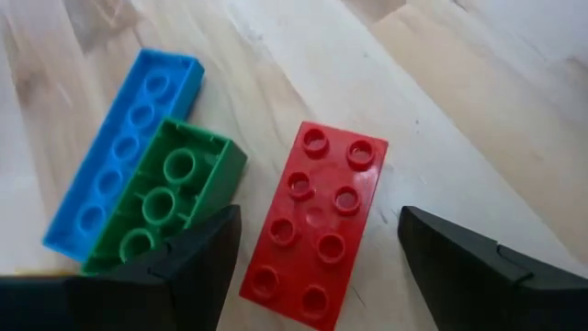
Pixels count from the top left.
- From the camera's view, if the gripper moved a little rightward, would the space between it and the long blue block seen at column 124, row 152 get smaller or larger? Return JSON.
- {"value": "larger"}
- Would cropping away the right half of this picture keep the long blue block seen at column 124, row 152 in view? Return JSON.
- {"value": "yes"}
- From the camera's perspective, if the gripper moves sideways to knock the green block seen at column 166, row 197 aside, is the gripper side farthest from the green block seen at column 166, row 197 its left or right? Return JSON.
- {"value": "right"}
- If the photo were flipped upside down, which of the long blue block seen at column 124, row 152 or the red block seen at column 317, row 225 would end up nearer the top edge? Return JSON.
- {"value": "the red block"}
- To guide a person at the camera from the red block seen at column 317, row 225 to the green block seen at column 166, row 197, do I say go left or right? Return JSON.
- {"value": "left"}
